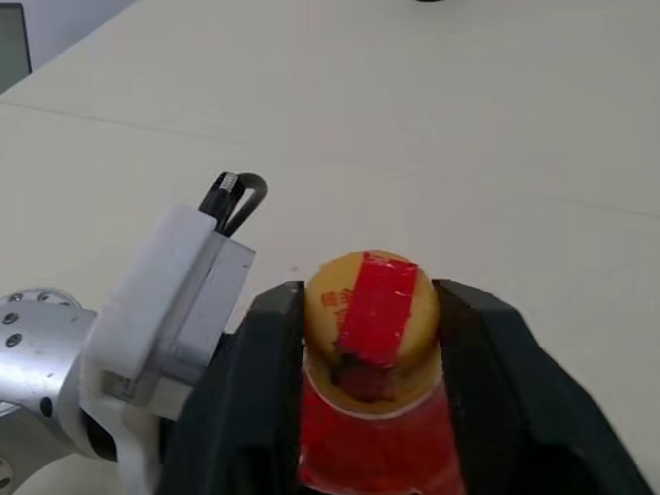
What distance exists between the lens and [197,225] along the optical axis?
12.6 cm

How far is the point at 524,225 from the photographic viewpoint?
0.33 meters

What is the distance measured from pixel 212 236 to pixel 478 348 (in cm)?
7.8

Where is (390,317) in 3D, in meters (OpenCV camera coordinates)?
(0.011, 0.013, 0.088)

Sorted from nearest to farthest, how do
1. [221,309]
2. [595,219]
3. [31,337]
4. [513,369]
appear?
1. [513,369]
2. [221,309]
3. [31,337]
4. [595,219]

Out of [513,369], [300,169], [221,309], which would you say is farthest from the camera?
[300,169]

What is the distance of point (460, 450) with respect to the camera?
0.08 meters

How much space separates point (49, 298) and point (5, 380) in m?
0.04

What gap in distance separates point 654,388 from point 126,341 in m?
0.25

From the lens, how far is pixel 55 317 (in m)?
0.19

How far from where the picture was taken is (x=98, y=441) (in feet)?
0.58

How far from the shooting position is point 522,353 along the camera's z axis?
69 mm

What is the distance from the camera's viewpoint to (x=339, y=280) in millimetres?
93

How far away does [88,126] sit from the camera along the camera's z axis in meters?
0.53

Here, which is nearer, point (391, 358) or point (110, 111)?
point (391, 358)

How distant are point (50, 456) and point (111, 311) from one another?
0.413 feet

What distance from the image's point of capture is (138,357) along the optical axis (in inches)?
4.22

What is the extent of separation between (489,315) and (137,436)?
12.0 centimetres

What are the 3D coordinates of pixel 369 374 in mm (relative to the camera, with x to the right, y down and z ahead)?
(7, 23, 86)

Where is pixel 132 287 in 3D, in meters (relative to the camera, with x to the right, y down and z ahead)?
(-0.048, 0.010, 0.115)

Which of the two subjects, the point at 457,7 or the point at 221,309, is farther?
the point at 457,7

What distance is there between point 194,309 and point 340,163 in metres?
0.30

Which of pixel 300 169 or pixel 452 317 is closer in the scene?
pixel 452 317
